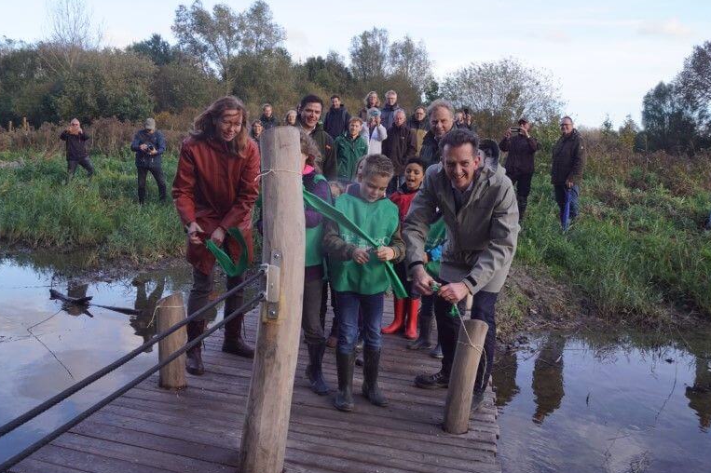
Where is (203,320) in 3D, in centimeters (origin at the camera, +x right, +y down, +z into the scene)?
(-110, 61, 452)

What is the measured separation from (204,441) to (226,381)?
93cm

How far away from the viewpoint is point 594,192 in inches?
535

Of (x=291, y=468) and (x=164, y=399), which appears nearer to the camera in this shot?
(x=291, y=468)

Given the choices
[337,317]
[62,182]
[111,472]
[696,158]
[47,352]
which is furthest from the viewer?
[696,158]

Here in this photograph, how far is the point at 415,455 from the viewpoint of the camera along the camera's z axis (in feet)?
11.1

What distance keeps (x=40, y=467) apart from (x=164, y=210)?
8857 mm

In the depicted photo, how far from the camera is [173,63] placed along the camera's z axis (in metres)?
32.8

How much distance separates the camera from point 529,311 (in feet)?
26.9

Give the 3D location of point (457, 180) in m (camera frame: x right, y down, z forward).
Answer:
(0.61, -0.34, 3.76)

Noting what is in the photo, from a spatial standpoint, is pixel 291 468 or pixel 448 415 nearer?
pixel 291 468

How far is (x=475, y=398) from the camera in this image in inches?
166

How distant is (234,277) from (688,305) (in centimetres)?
697

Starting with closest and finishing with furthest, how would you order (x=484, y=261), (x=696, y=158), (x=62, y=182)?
(x=484, y=261), (x=62, y=182), (x=696, y=158)

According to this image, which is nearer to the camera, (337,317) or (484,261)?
(484,261)

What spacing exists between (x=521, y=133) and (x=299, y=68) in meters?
27.9

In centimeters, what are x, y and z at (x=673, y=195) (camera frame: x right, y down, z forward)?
(692, -89, 1370)

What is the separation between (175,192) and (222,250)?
559 millimetres

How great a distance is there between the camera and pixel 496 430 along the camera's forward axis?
12.5ft

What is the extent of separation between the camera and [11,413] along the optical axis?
4.61 meters

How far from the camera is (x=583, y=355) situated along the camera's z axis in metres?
7.02

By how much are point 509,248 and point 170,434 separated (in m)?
2.20

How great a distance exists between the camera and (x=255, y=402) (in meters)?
2.96
